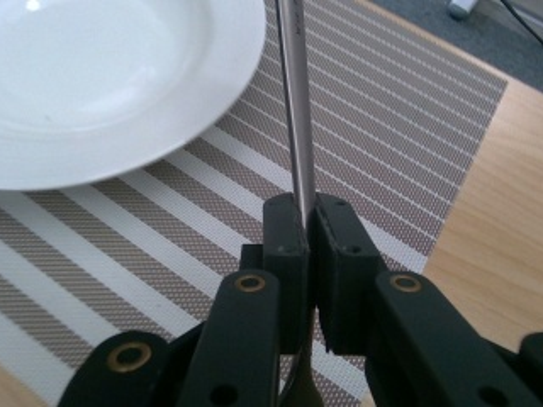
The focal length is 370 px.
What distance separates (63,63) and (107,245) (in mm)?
113

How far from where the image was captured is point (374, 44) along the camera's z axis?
0.825ft

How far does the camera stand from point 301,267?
3.01 inches

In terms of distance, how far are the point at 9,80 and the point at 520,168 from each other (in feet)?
0.985

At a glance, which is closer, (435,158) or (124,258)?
(124,258)

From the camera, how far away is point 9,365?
15.4cm

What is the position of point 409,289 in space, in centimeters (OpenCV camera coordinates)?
(2.6, 1.6, 7.0)

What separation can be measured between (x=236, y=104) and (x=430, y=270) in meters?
0.142

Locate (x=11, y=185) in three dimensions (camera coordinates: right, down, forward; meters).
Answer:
(-0.105, -0.007, 0.147)

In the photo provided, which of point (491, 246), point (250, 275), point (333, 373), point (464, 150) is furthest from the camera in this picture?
point (464, 150)

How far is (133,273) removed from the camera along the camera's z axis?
0.174 meters

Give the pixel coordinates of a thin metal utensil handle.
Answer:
[297, 102]

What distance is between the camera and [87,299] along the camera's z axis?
16.8 centimetres

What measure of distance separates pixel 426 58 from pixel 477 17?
133.0 centimetres

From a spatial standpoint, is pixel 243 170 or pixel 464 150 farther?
pixel 464 150

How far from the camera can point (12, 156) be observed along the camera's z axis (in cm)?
15.7

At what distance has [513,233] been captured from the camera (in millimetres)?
205

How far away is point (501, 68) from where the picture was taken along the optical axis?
3.939 feet
